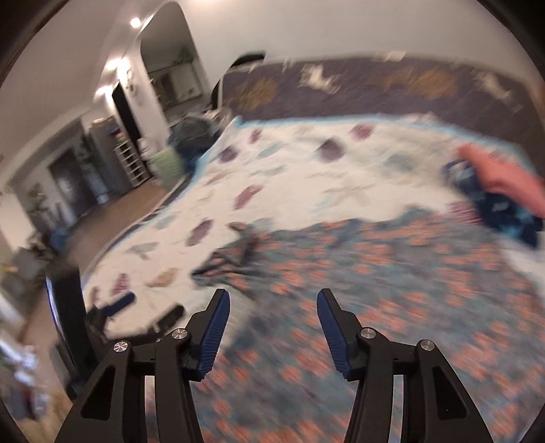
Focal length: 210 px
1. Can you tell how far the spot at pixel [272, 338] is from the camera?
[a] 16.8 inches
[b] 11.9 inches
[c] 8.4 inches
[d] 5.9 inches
c
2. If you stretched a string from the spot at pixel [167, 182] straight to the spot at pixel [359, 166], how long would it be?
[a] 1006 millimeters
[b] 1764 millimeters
a
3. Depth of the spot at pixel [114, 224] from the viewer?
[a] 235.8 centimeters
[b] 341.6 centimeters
a
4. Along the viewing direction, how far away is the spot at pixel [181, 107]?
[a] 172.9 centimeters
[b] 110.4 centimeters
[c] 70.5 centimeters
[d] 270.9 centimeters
d
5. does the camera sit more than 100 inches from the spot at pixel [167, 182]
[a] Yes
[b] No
b
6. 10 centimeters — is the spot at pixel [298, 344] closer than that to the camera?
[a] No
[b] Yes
a
